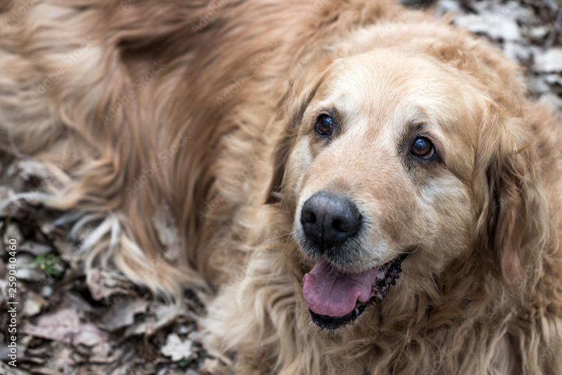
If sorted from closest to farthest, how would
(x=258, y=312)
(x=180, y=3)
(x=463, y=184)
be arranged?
(x=463, y=184) → (x=258, y=312) → (x=180, y=3)

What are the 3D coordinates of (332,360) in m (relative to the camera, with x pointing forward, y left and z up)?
(2.90, -0.29, -0.98)

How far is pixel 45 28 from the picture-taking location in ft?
13.2

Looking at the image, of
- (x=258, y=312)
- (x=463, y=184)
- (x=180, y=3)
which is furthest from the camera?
(x=180, y=3)

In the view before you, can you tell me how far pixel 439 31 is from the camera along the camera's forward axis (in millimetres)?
3279

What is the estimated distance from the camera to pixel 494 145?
2.53 metres

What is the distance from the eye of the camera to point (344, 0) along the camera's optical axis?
3705 mm

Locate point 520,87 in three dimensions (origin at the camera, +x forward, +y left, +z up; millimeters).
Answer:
(3217, -1495, 625)

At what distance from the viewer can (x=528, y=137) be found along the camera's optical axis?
2.62 metres

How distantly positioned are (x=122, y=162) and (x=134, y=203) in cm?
33

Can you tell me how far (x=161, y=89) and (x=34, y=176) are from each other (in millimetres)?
1203

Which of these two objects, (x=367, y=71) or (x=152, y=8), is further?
(x=152, y=8)

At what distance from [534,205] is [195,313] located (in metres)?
2.48

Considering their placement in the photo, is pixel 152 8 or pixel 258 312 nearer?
pixel 258 312

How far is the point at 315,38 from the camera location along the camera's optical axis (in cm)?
359

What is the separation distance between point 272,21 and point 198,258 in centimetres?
191

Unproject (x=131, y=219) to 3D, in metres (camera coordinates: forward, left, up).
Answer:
(4.05, 1.18, -0.25)

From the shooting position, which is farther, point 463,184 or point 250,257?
point 250,257

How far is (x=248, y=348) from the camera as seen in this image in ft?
10.5

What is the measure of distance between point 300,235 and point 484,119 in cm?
107

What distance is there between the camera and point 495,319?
274 cm

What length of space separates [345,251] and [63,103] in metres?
2.76

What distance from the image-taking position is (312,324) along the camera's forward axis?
255cm
